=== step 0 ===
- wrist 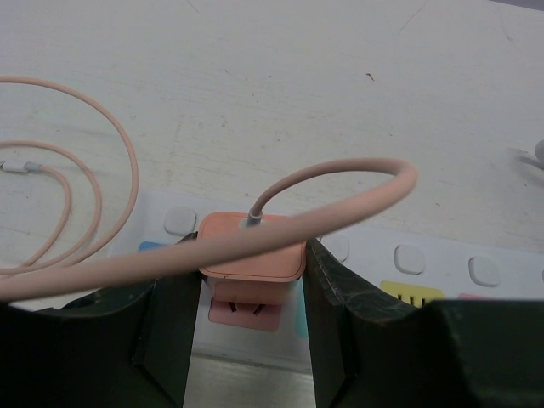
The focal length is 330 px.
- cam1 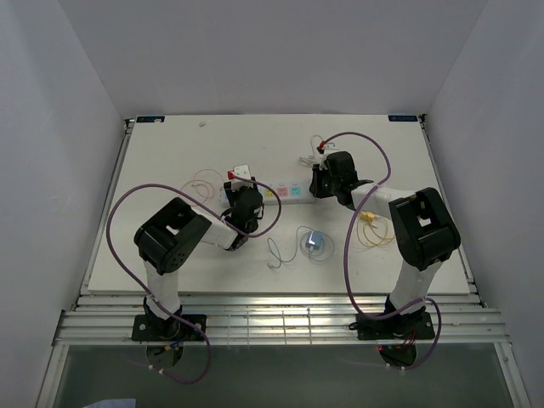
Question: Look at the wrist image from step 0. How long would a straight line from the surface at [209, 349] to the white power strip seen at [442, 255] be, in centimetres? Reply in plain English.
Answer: That's roughly 14.9 cm.

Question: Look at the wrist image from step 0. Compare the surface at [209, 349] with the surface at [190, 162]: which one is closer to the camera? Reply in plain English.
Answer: The surface at [209, 349] is closest.

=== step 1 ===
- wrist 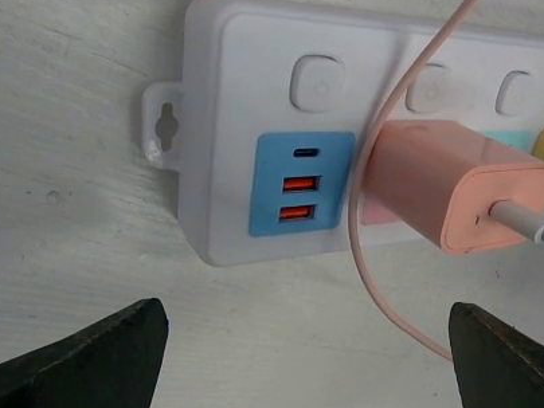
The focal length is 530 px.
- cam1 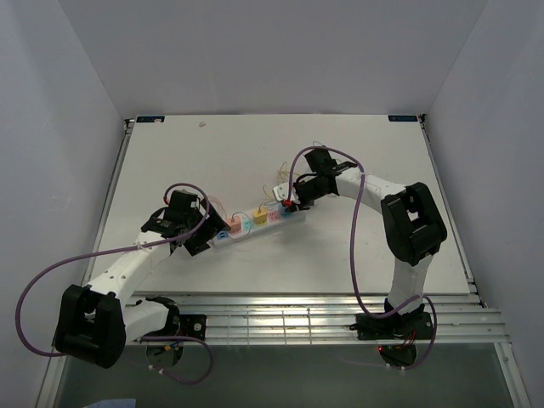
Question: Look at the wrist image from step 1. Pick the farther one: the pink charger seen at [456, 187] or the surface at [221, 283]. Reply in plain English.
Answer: It would be the surface at [221, 283].

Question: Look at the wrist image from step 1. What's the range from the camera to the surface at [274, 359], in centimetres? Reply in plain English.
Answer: Its depth is about 23.8 cm.

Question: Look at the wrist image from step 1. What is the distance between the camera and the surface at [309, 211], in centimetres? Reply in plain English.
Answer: About 17.2 cm from the camera.

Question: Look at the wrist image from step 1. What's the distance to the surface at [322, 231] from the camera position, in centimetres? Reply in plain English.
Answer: Approximately 17.6 cm.

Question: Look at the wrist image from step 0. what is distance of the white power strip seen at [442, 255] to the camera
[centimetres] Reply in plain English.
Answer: Around 20.5 cm.

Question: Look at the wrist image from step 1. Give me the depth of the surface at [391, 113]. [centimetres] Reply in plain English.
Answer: About 16.7 cm.

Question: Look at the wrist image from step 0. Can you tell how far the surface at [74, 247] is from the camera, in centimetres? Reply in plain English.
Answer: Roughly 18.9 cm from the viewpoint.

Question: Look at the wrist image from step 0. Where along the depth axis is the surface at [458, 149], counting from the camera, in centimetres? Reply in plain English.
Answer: About 24.5 cm.

